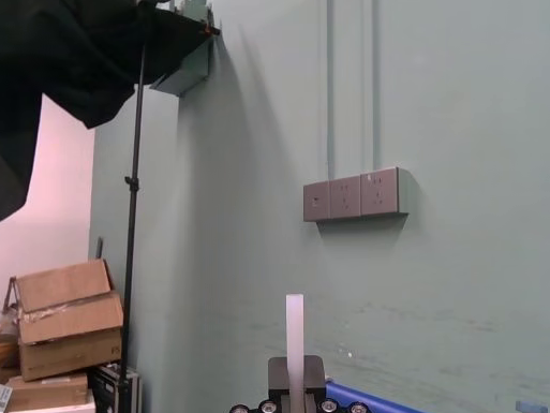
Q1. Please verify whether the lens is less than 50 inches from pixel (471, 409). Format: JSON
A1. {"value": true}

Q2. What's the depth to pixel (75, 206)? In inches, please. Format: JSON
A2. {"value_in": 100.2}

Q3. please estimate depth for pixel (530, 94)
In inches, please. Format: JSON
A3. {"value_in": 25.8}

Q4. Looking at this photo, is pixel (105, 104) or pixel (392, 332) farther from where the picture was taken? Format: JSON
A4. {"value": "pixel (105, 104)"}

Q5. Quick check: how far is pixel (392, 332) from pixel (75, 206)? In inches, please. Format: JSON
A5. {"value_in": 89.4}

